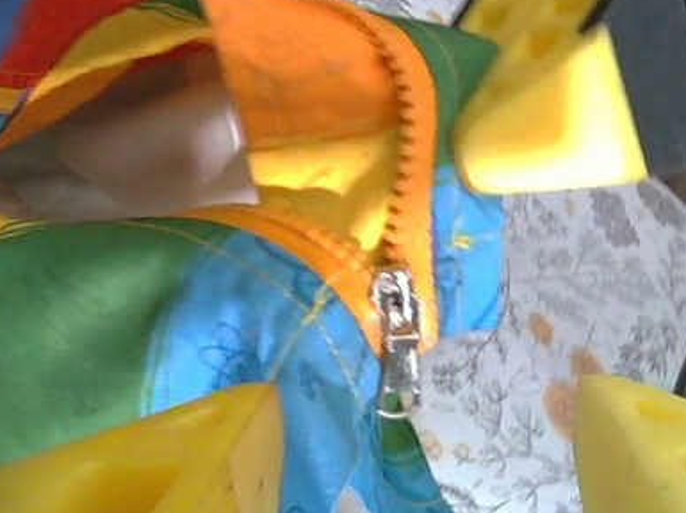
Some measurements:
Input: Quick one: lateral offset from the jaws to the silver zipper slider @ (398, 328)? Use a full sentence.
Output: The arm's lateral step to align the jaws with the silver zipper slider @ (398, 328) is 6 mm left.
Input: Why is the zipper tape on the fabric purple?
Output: The zipper tape isn't purple; it is orange.
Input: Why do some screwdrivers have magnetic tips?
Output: A magnetic tip holds a steel screw in place so it is less likely to fall off while you line it up.
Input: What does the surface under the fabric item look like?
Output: It is a whitish surface printed with a grey leafy floral pattern and some orange-brown spots.
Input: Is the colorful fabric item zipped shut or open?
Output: It is partly open, with a wide gap between the two sides of the zipper.
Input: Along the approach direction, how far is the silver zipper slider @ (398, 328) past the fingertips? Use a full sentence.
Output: Counting only the direction the gripper points, the silver zipper slider @ (398, 328) is ahead of the jaw tips by 33 mm.
